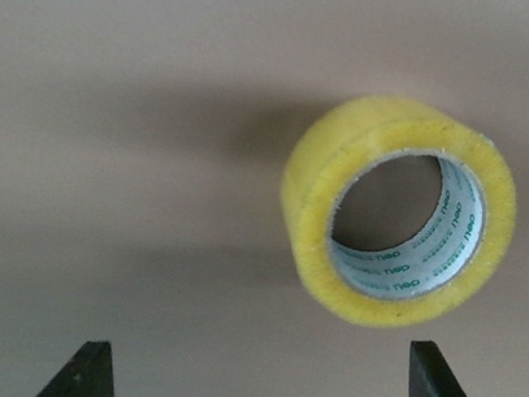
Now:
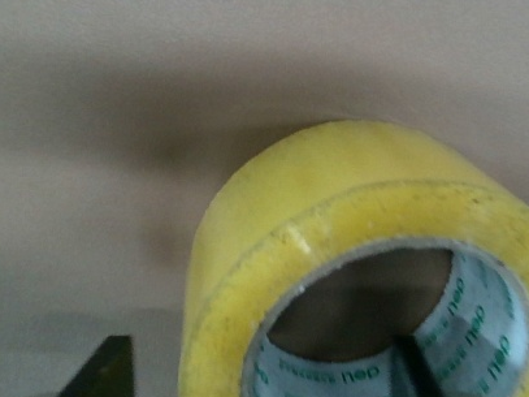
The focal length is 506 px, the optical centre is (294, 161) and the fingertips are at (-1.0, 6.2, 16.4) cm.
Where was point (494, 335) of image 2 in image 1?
[466, 215]
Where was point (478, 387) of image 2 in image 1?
[459, 247]
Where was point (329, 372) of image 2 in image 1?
[369, 256]
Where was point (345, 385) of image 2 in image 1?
[379, 261]
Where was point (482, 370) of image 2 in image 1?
[461, 238]
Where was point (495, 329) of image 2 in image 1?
[467, 211]
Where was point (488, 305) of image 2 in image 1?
[462, 200]
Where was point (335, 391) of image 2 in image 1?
[374, 264]
